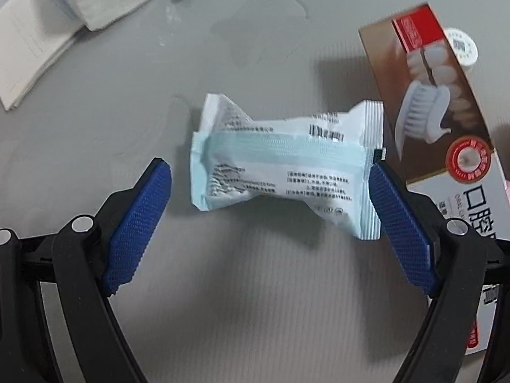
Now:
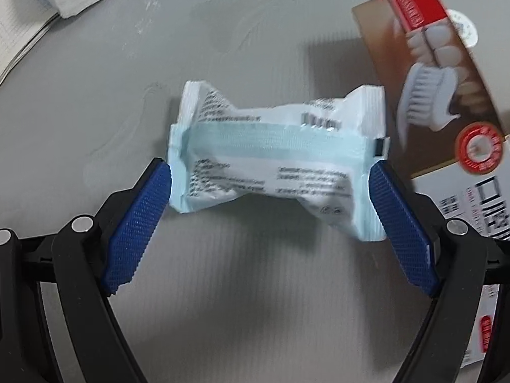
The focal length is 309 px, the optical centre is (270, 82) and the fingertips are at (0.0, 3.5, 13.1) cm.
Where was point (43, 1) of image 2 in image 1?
[69, 13]
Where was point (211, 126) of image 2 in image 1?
[230, 135]
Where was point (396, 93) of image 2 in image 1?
[395, 108]
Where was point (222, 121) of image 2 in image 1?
[240, 131]
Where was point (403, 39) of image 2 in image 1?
[404, 59]
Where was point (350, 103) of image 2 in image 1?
[353, 116]
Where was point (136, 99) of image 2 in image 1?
[160, 108]
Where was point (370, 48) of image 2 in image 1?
[374, 66]
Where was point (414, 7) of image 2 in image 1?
[413, 30]
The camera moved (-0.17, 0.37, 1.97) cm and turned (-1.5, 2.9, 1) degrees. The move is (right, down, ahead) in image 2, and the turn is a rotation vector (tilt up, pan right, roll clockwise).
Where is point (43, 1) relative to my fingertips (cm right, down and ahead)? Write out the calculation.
In image 1: (69, 13)
Lens distortion: too large to triangulate
Depth ≈ 22.5 cm
Right of the camera ≈ -21.4 cm
Down from the camera ≈ -7.6 cm
From the fingertips = (right, down, depth) - fingertips = (-21.4, -7.6, 22.5) - (0.0, 3.5, 13.1) = (-21.4, -11.1, 9.4) cm
Between the fingers? no
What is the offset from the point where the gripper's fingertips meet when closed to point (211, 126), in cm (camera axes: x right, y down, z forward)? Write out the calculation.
In image 1: (230, 135)
Lens distortion: small
Without the rotation = (230, 135) rotated by (1.5, -2.9, -1) degrees = (215, 128)
Shift in x = 215 - 211 = 4 px, too small to triangulate
Depth ≈ 13.8 cm
Right of the camera = (x - centre x) × depth / focal length = (211 - 270) × 13.8 / 309 = -2.6 cm
Down from the camera = (y - centre y) × depth / focal length = (126 - 82) × 13.8 / 309 = 2.0 cm
From the fingertips = (right, down, depth) - fingertips = (-2.6, 2.0, 13.8) - (0.0, 3.5, 13.1) = (-2.6, -1.5, 0.7) cm
Between the fingers? maybe
